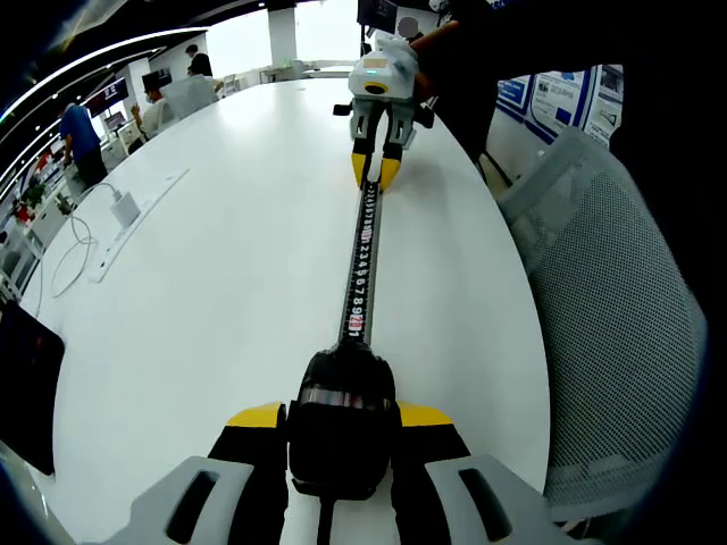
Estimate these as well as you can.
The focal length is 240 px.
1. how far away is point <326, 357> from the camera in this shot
about 10.9 centimetres
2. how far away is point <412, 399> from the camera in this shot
about 16.5 centimetres
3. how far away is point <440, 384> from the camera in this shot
about 17.1 centimetres
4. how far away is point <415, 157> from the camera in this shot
about 38.3 centimetres
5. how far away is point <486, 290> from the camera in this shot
about 22.2 centimetres
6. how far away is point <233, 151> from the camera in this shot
about 41.2 centimetres
